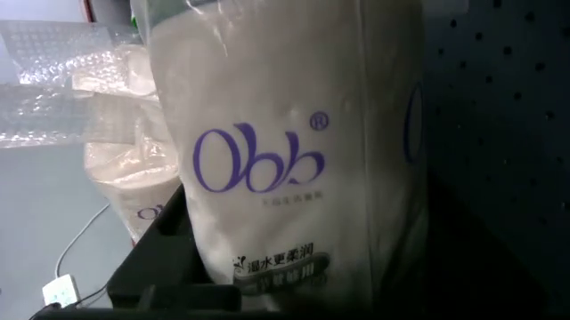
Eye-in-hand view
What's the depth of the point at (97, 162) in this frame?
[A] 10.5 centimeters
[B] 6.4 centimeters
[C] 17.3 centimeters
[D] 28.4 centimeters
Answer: C
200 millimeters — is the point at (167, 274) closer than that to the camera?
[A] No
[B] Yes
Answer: B
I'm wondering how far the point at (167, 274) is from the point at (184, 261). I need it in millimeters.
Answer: 5 millimeters.
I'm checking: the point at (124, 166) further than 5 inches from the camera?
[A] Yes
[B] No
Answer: A
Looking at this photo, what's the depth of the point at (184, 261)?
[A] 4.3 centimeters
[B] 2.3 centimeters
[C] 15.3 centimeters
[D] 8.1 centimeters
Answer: D
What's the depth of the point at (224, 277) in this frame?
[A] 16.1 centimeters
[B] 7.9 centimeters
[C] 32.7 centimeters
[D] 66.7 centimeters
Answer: B
